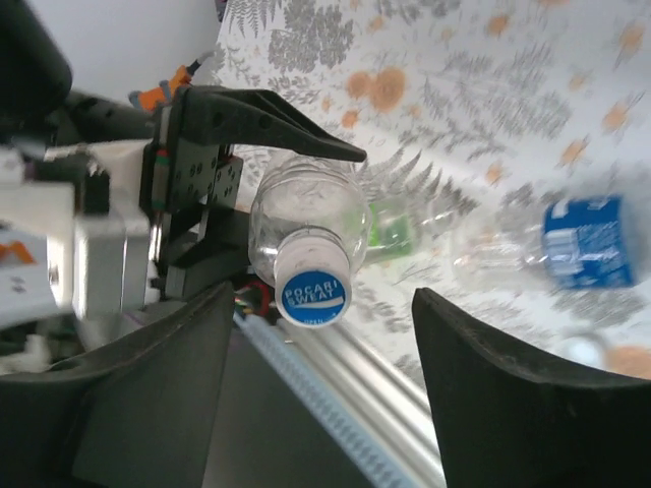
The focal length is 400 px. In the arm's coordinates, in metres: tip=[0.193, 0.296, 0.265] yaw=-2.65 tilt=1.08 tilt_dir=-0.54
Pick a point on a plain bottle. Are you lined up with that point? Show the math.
Plain bottle: at (305, 219)
Going straight down, the gripper lands at: (322, 293)
Gap right in the image ≈ -0.027 m
Gap up in the image ≈ 0.029 m
Image right, in the arm's axes = (cos(yaw), sin(yaw)) = (cos(-2.65), sin(-2.65)) = (-0.882, -0.472)
Image up, in the arm's axes = (-sin(yaw), cos(yaw)) = (0.472, -0.882)
Move = gap right * image right + gap up * image up = -0.027 * (-0.882, -0.472) + 0.029 * (0.472, -0.882) = (0.038, -0.013) m
Target = tip + move = (0.193, 0.296) + (0.038, -0.013) = (0.231, 0.283) m
Length of the move = sqrt(0.038^2 + (-0.013)^2) = 0.040 m
Lined up (within 0.02 m)? 0.040 >= 0.02, so no
